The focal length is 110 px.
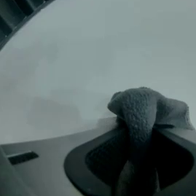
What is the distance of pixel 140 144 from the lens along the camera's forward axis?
0.306 ft

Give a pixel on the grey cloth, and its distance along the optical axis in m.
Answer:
(141, 107), 0.091 m

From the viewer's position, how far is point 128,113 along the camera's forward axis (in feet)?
0.31

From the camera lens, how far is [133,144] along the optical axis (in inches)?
3.74

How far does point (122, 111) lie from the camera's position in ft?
0.33

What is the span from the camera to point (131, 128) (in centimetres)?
9.2

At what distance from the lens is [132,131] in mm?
92

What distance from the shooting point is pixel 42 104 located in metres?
0.23

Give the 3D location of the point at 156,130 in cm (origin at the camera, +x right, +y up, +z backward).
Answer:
(4.6, -3.0, -8.5)

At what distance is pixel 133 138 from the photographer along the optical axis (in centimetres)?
9.3
